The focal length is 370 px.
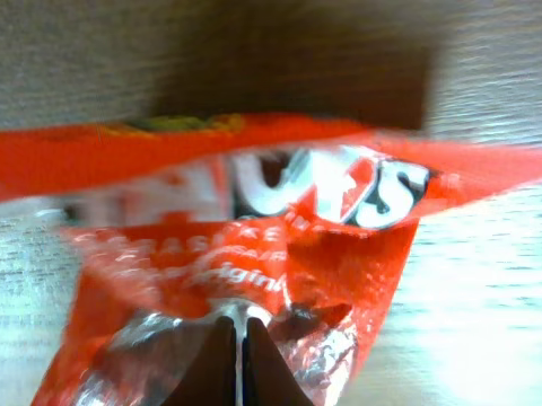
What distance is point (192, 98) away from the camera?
9.3 cm

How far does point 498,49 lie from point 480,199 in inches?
1.58

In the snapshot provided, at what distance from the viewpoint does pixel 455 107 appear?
0.097 metres

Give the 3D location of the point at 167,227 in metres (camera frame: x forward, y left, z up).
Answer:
(0.089, 0.026, -0.006)

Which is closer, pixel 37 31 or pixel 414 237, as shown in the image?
pixel 37 31

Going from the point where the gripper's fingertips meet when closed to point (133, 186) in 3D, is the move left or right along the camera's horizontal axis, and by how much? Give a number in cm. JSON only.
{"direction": "left", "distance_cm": 2.3}

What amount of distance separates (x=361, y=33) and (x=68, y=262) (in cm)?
11.0

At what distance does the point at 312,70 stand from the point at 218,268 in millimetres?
56

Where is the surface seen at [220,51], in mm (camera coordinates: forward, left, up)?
(88, 12, 37)

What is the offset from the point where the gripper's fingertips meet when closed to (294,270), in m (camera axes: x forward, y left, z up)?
(0.009, -0.015, 0.016)

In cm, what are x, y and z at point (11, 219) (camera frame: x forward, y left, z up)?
(10.6, 8.1, -0.5)

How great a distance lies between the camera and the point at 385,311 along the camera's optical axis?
124mm

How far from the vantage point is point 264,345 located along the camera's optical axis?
2.97 inches

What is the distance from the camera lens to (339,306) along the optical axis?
11.4 centimetres

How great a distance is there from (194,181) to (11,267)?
0.081m

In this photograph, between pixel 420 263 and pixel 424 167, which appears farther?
pixel 420 263

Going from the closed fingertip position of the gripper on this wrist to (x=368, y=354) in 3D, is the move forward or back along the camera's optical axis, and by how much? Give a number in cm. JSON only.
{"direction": "forward", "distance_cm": 4.3}

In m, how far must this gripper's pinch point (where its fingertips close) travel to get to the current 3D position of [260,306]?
0.013

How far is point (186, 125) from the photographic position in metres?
0.088

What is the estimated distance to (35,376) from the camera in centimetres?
14.0

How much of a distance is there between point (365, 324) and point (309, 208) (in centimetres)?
5.2

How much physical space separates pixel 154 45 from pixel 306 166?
0.047m

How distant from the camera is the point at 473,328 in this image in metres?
0.133

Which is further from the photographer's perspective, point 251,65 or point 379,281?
point 379,281

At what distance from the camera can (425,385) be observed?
14.6 cm
